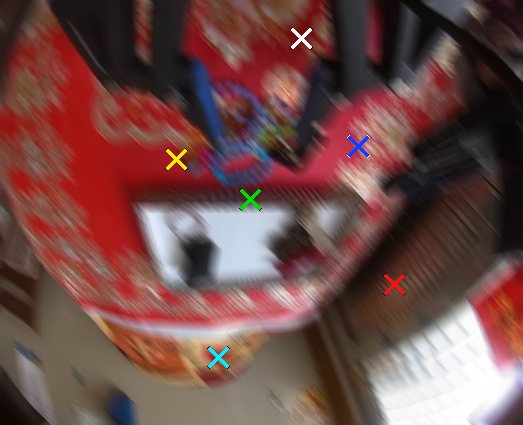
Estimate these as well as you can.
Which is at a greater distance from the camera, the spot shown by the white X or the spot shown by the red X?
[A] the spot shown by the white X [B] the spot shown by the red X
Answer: [B]
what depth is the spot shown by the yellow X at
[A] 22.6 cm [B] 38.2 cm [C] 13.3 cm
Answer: [A]
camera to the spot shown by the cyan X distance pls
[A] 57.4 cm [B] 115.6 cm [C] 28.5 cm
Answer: [A]
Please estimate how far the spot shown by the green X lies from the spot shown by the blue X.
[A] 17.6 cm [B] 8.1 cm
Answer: [A]
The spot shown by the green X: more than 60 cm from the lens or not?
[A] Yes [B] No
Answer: [B]
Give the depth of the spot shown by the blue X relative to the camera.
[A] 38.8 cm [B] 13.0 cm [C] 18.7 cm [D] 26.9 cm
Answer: [D]
